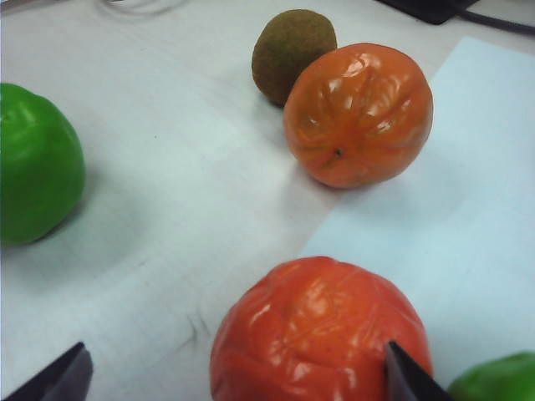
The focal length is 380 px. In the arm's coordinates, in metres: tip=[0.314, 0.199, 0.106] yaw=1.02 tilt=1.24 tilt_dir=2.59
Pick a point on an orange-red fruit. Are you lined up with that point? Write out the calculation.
Orange-red fruit: at (318, 334)
Going straight down, the gripper lands at: (241, 370)
Offset right in the picture ≈ 0.022 m
Offset up in the picture ≈ 0.009 m
Picture right, in the arm's axes = (cos(yaw), sin(yaw)) = (cos(1.02), sin(1.02)) = (0.523, 0.852)
Picture up, in the arm's axes = (-sin(yaw), cos(yaw)) = (-0.852, 0.523)
Move = offset right × picture right + offset up × picture up = 0.022 × (0.523, 0.852) + 0.009 × (-0.852, 0.523) = (0.004, 0.023) m
New position = tip + move = (0.314, 0.199) + (0.004, 0.023) = (0.318, 0.222) m
Length of the move = √(0.004² + 0.023²) = 0.023 m
Lined up (within 0.02 m)? 0.023 ≥ 0.02, so no
